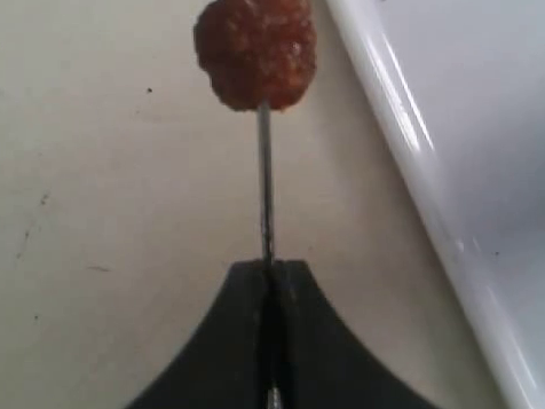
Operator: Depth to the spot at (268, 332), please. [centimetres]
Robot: 10.7
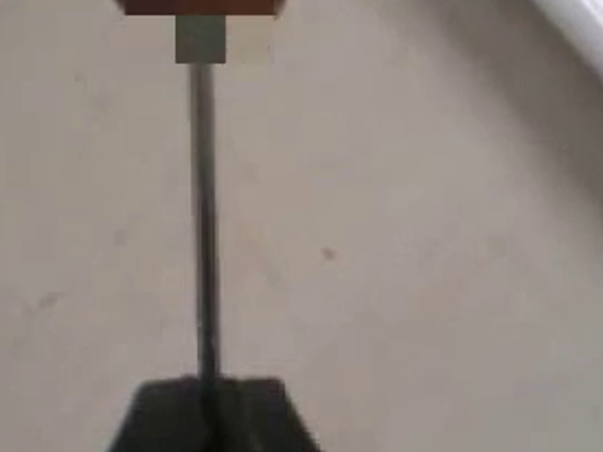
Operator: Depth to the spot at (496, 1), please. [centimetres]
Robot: 20.3
